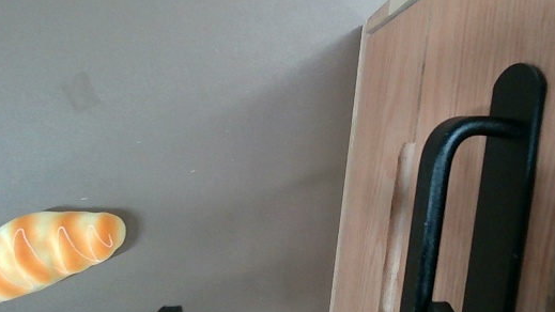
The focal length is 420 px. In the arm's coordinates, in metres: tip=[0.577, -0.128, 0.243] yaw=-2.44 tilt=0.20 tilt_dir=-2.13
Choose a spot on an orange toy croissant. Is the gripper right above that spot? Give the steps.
Orange toy croissant: pixel (43, 248)
Spot straight below the gripper: (273, 189)
Error right in the picture ≈ -0.187 m
Error up in the picture ≈ -0.033 m
Picture right, in the arm's axes = (cos(yaw), sin(yaw)) = (cos(-2.44), sin(-2.44)) = (-0.764, -0.645)
Picture up, in the arm's axes = (-sin(yaw), cos(yaw)) = (0.645, -0.764)
Move = error right × picture right + error up × picture up = -0.187 × (-0.764, -0.645) + (-0.033) × (0.645, -0.764) = (0.122, 0.146) m
New position = tip + move = (0.577, -0.128) + (0.122, 0.146) = (0.699, 0.018) m
Length of the move = √(0.122² + 0.146²) = 0.190 m
Lined up (within 0.02 m)? 0.190 ≥ 0.02, so no
